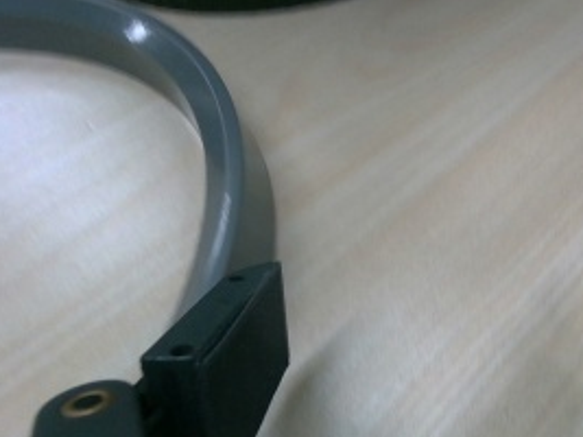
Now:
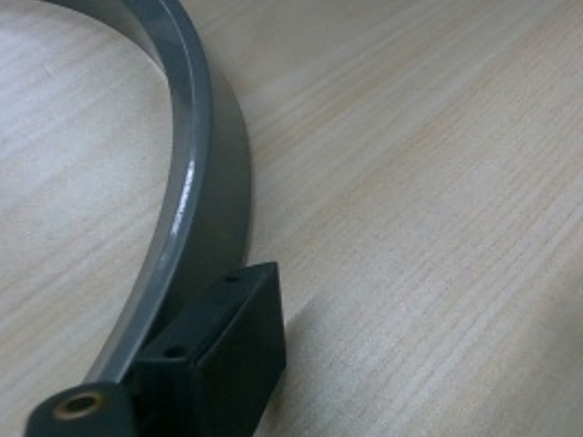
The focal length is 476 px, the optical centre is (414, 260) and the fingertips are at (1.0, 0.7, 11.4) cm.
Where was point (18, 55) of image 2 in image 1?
[65, 112]
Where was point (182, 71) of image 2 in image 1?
[214, 121]
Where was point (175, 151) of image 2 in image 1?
[208, 200]
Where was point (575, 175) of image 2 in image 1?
[577, 230]
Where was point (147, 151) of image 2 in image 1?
[179, 203]
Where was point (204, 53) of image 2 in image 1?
[234, 110]
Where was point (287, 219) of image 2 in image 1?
[306, 268]
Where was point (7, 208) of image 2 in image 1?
[47, 253]
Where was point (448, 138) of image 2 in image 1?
[458, 194]
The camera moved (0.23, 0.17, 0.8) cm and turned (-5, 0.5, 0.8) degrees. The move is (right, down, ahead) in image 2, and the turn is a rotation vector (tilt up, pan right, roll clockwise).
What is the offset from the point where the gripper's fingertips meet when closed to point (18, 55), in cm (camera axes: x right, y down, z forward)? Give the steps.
Same point in image 1: (65, 112)
Lens distortion: small
Without the rotation = (65, 112) rotated by (5, -0.5, -0.8) degrees = (45, 69)
Parallax in x = 45 − 18 = 27 px
Pixels from centre = 45 − 414 = -369 px
Depth = (focal length × move right − pixels from centre × move ahead) ÷ parallax = (476 × 0.23 − (-369) × 0.8) ÷ 27 = (109.48 − (-295.2)) ÷ 27 = 404.68 ÷ 27 = 15.0 cm
Right of the camera = (x − centre x) × depth ÷ focal length = (18 − 414) × 15.0 ÷ 476 = -12.5 cm
Down from the camera = (y − centre y) × depth ÷ focal length = (55 − 260) × 15.0 ÷ 476 = -6.5 cm
From the fingertips = (right, down, depth) − fingertips = (-12.5, -6.5, 15.0) − (1.0, 0.7, 11.4) = (-13.5, -7.2, 3.6) cm
Is that point where the fingertips would close? no
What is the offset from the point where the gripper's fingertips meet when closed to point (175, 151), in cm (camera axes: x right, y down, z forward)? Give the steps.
Same point in image 1: (208, 200)
Lens distortion: small
Without the rotation = (208, 200) rotated by (5, -0.5, -0.8) degrees = (199, 160)
Parallax in x = 199 − 175 = 24 px
Pixels from centre = 199 − 414 = -215 px
Depth = (focal length × move right − pixels from centre × move ahead) ÷ parallax = (476 × 0.23 − (-215) × 0.8) ÷ 24 = (109.48 − (-172)) ÷ 24 = 281.48 ÷ 24 = 11.7 cm
Right of the camera = (x − centre x) × depth ÷ focal length = (175 − 414) × 11.7 ÷ 476 = -5.9 cm
Down from the camera = (y − centre y) × depth ÷ focal length = (151 − 260) × 11.7 ÷ 476 = -2.7 cm
From the fingertips = (right, down, depth) − fingertips = (-5.9, -2.7, 11.7) − (1.0, 0.7, 11.4) = (-6.9, -3.4, 0.3) cm
Is that point where the fingertips would close? no
